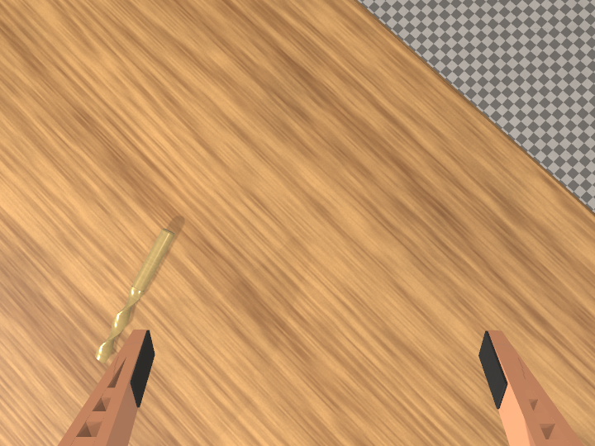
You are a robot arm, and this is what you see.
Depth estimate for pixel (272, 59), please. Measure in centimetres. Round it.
About 27 centimetres.
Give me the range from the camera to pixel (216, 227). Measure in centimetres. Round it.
About 27 centimetres.
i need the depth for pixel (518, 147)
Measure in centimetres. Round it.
About 26 centimetres.
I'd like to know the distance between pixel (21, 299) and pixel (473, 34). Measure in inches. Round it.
About 43 inches.
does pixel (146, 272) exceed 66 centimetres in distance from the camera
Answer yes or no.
No.
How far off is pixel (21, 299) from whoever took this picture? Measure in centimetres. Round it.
About 28 centimetres.
